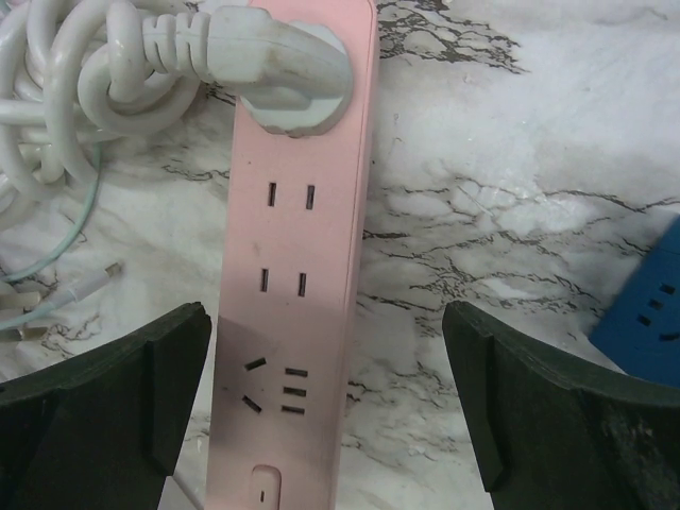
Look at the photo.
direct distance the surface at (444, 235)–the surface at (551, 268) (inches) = 2
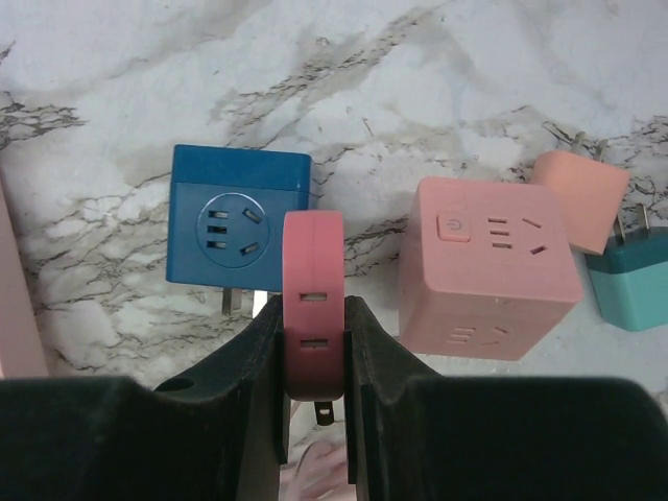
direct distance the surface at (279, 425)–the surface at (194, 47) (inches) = 8
